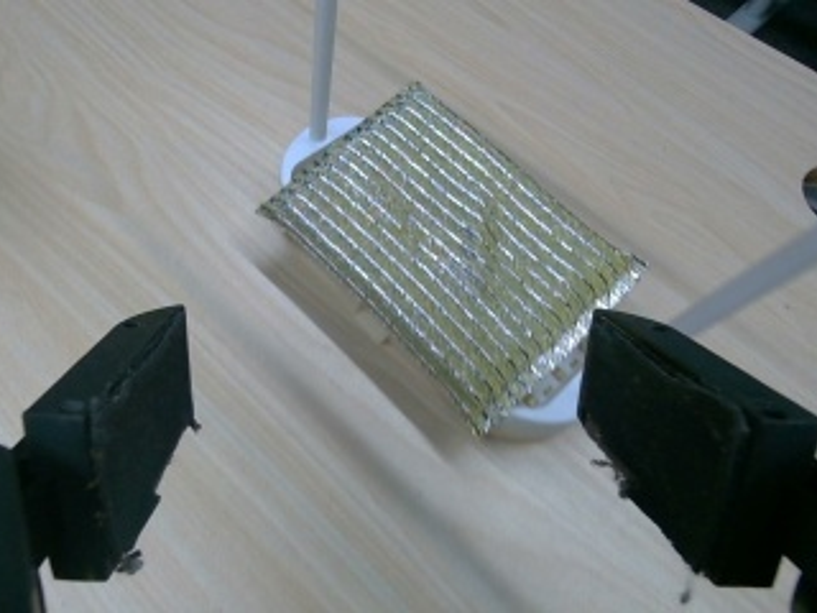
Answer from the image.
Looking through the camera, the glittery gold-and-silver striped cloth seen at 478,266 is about 0.21 meters away.
